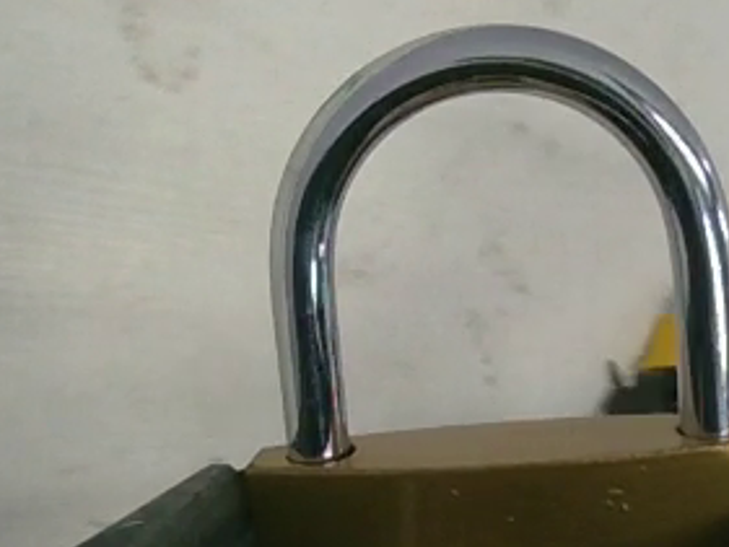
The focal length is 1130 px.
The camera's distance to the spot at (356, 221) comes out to 36.1 centimeters.
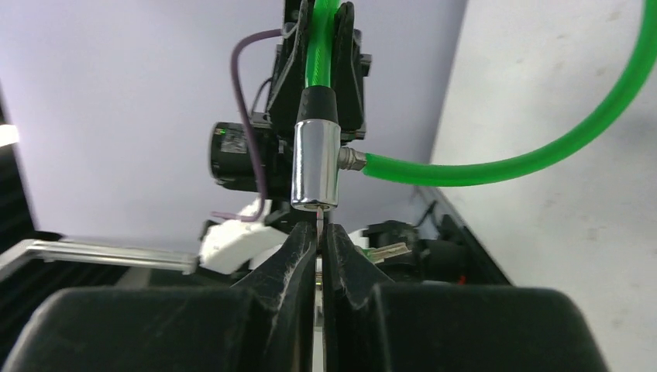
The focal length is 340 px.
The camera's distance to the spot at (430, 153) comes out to 75.7 centimeters.
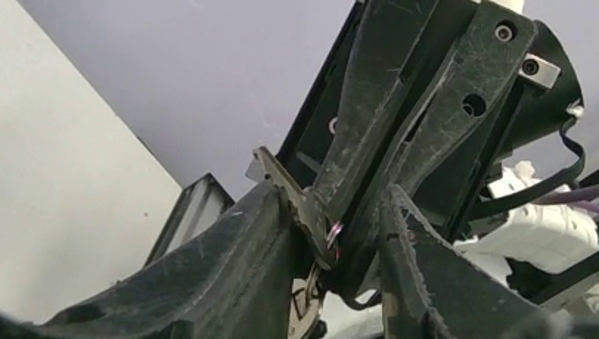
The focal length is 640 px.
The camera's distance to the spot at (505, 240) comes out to 45.2 centimeters.
